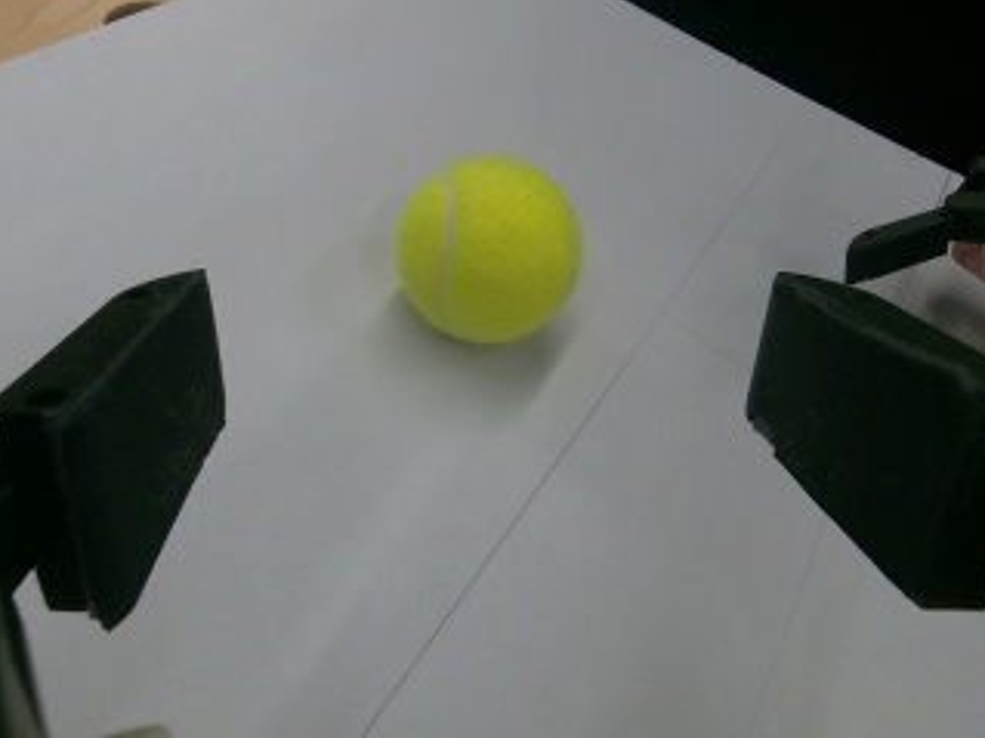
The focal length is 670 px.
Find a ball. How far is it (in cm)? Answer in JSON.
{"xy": [489, 248], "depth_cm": 21.5}
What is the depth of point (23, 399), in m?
0.067
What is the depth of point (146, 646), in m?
0.180
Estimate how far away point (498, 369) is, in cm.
25.8
